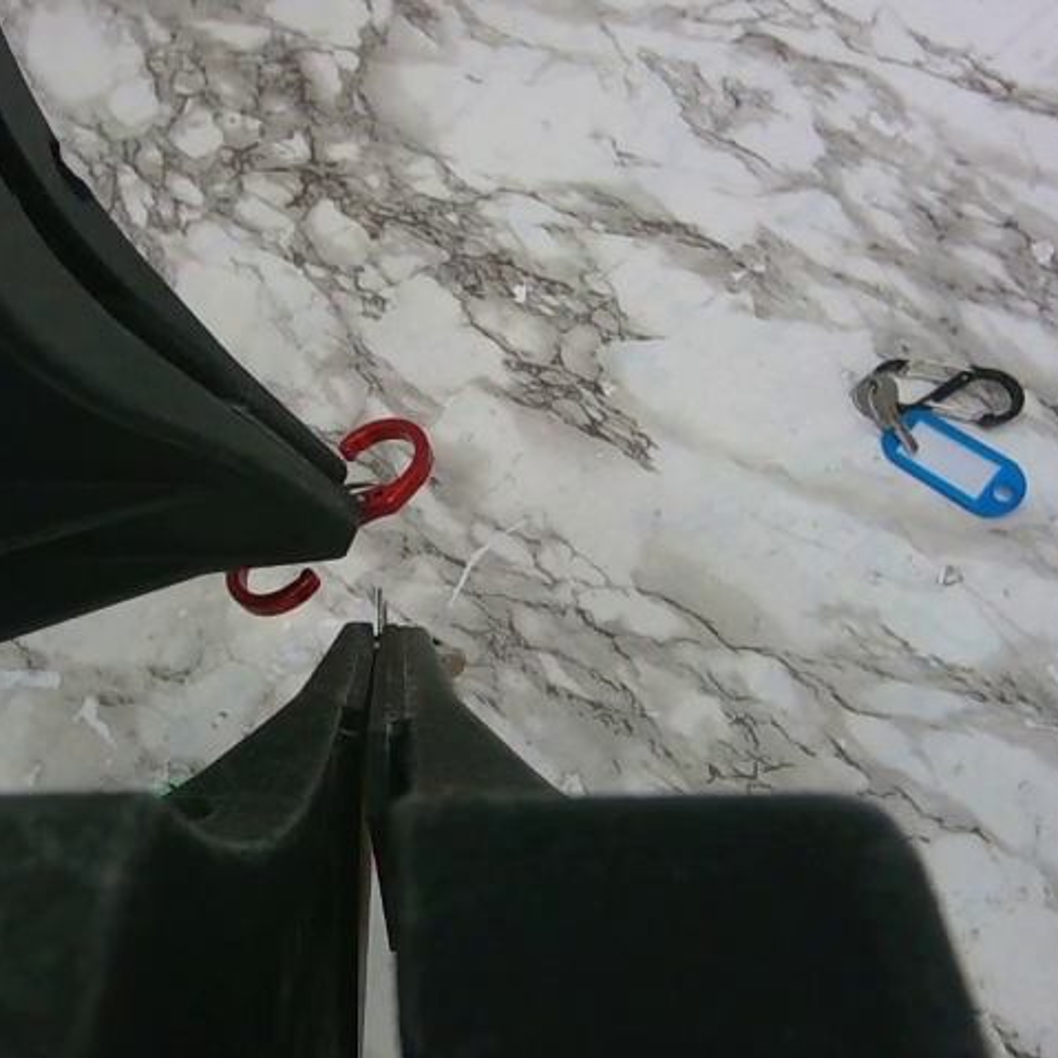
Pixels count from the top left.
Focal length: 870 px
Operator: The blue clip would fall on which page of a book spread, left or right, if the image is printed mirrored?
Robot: left
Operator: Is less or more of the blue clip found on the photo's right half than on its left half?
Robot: more
